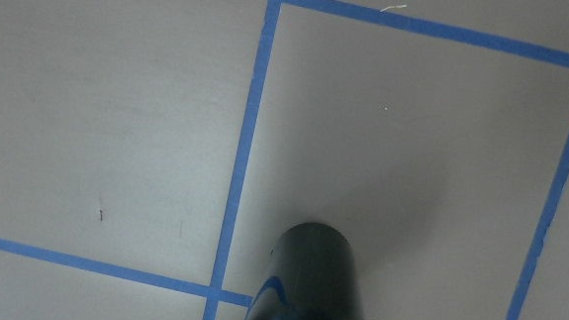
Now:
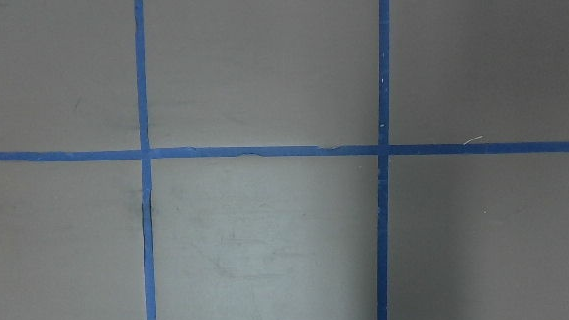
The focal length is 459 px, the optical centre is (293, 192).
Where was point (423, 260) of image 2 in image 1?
[295, 153]
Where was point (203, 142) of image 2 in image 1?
out of view
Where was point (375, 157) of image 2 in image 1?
[263, 1]
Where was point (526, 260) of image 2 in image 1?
[422, 181]
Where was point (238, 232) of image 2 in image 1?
[67, 63]
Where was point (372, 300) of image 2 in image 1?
[222, 191]
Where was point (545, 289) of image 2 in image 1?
[435, 223]
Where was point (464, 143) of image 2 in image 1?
[381, 10]
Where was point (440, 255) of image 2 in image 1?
[318, 151]
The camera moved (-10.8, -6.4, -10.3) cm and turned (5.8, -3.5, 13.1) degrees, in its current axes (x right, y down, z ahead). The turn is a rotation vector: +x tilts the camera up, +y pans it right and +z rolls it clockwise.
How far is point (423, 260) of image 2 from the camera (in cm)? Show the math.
Same point in image 1: (295, 153)
Lens distortion: small
With the camera's turn undone = (295, 153) rotated by (-5.8, 3.5, -13.1) degrees = (319, 197)
Parallax in x = 319 - 423 = -104 px
Pixels from centre = 319 - 293 = 26 px
Depth = (focal length * move right - pixels from centre * move ahead) / parallax = (459 * (-10.8) - 26 * (-10.3)) / (-104) = (-4957.2 - (-267.8)) / (-104) = -4689.4 / (-104) = 45.1 cm
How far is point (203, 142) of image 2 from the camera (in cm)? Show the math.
Same point in image 1: out of view, so can't triangulate
Depth ~ 46.4 cm
